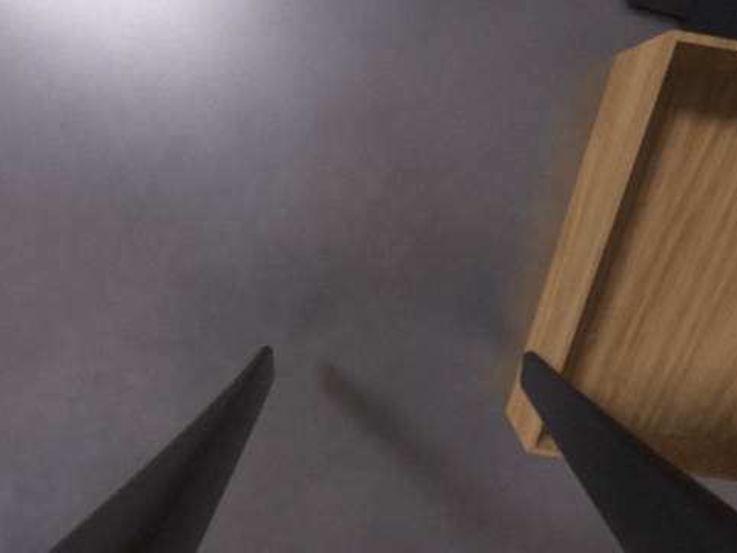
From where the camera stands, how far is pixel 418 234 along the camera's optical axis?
156mm

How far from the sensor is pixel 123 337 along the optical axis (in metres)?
0.172

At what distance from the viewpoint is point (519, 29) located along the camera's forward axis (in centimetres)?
13.4

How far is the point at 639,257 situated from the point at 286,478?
198 millimetres

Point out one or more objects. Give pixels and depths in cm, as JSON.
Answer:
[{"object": "key", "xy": [714, 16], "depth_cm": 12.9}, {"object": "tray", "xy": [711, 260], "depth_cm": 15.5}]

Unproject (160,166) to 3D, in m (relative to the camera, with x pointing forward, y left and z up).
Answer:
(0.149, 0.085, 0.045)

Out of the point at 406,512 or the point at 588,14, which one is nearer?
the point at 588,14

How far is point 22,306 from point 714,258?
0.304 meters

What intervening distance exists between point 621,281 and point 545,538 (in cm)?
15.1

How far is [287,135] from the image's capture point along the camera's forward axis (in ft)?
0.477

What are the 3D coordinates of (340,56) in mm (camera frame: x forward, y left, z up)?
(137, 11, 82)

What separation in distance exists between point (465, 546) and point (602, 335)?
0.141 metres

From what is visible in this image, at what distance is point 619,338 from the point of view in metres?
0.166

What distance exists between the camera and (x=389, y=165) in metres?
0.148

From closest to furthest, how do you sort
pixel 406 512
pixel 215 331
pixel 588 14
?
pixel 588 14 < pixel 215 331 < pixel 406 512

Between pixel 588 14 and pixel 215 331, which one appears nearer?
pixel 588 14

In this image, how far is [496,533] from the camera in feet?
0.672

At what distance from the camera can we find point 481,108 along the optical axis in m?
0.142
